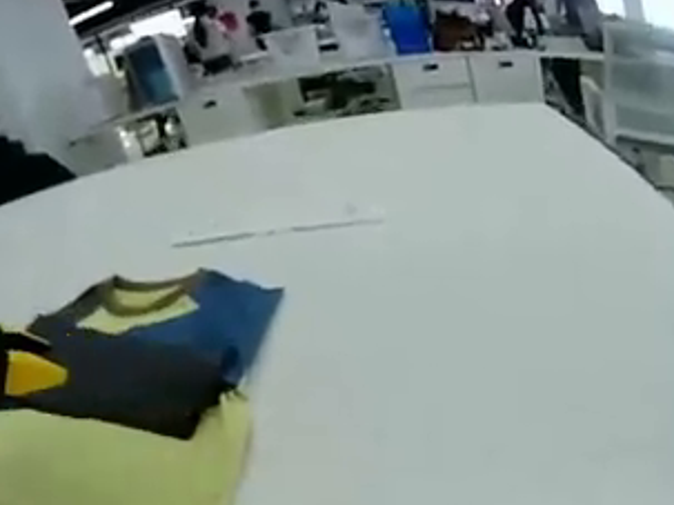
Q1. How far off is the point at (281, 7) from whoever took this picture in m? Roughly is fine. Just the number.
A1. 6.0

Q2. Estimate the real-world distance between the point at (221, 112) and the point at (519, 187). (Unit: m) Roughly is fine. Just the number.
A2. 2.1

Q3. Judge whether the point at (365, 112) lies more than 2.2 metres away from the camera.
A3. Yes.

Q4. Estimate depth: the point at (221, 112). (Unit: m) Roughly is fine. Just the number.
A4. 2.4

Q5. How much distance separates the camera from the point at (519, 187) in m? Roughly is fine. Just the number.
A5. 0.6

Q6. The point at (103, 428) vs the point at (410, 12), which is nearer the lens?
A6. point at (103, 428)

